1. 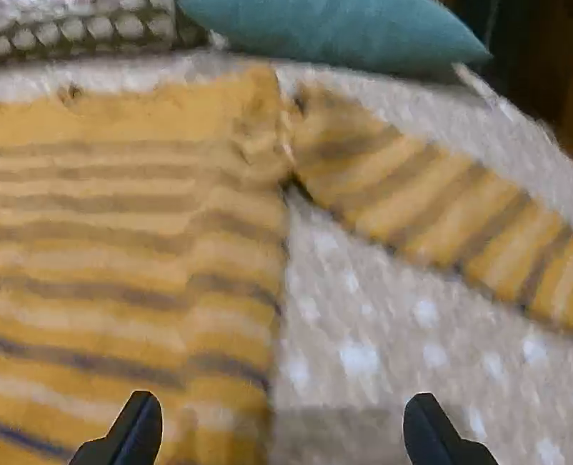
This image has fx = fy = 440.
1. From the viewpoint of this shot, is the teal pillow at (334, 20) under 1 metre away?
Yes.
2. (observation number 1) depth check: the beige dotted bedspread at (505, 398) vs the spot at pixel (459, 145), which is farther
The spot at pixel (459, 145).
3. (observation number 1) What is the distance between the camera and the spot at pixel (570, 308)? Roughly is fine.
0.21 metres.
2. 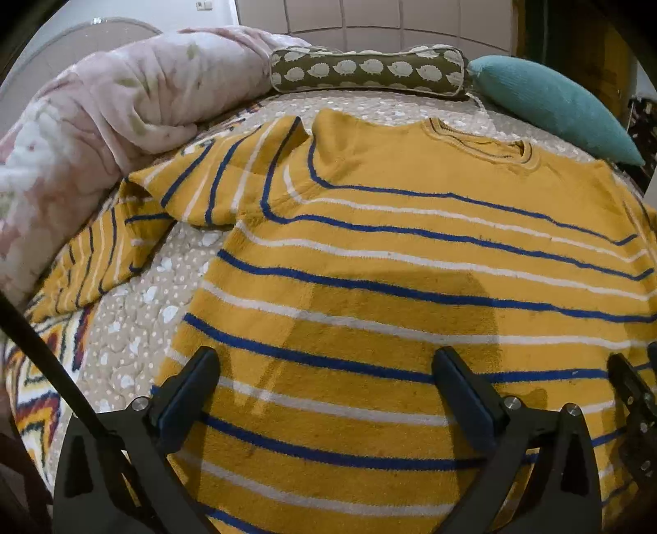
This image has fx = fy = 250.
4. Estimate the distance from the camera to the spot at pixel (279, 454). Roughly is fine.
0.08 metres.
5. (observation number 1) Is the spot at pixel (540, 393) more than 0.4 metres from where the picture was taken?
No.
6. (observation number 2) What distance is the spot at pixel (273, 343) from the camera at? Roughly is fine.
0.11 metres.
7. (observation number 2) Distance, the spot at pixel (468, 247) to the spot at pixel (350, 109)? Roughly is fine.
0.30 metres.
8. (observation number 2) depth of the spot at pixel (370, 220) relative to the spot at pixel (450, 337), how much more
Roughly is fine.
0.04 metres.
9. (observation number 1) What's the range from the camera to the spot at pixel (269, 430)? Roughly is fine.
0.16 metres.
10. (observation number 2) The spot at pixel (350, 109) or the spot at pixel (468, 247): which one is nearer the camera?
The spot at pixel (468, 247).
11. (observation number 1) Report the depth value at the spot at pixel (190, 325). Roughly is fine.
0.18 metres.
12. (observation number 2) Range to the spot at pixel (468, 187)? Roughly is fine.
0.16 metres.
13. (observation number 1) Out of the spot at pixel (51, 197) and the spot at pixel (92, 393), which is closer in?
The spot at pixel (92, 393).
